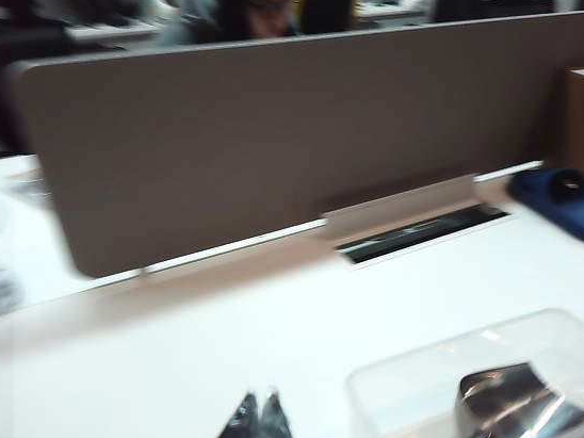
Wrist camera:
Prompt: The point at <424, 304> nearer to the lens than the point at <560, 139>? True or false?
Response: True

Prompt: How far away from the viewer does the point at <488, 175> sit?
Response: About 1101 millimeters

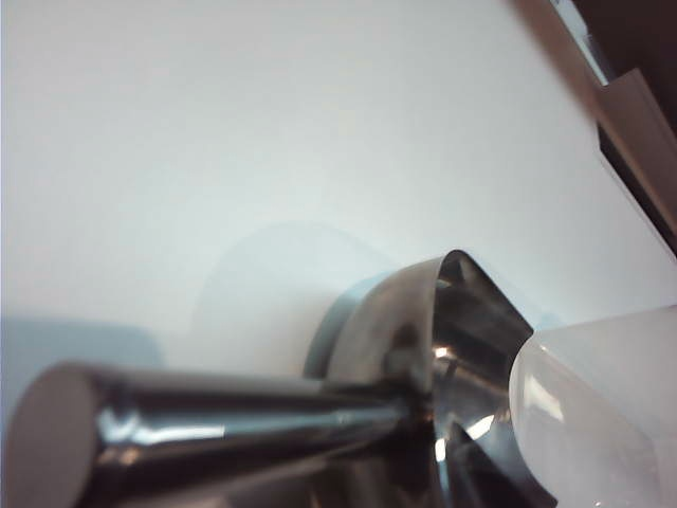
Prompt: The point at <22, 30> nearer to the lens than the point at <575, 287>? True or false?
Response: True

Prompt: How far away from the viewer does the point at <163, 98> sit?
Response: About 169 millimeters

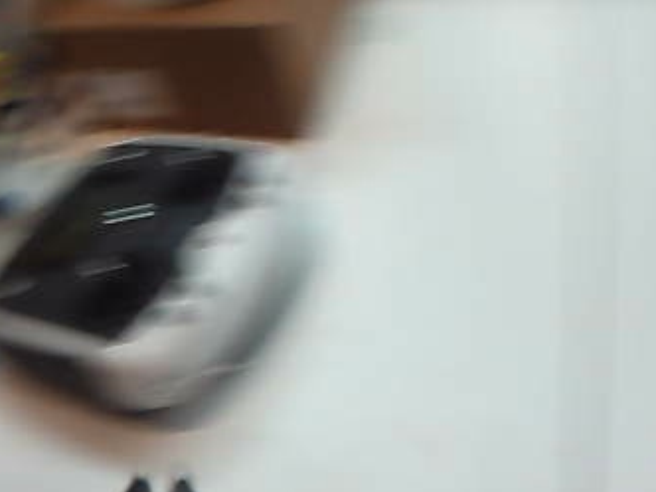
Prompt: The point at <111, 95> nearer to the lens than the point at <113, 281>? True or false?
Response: False

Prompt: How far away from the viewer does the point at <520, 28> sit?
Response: About 670 millimeters

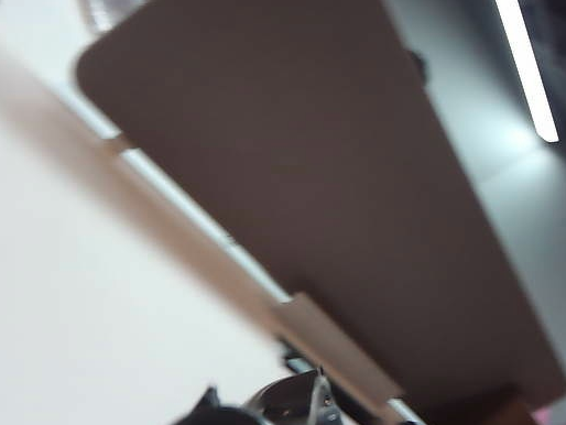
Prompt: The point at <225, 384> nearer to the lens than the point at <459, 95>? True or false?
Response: True

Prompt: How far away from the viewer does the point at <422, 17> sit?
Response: About 3841 millimeters

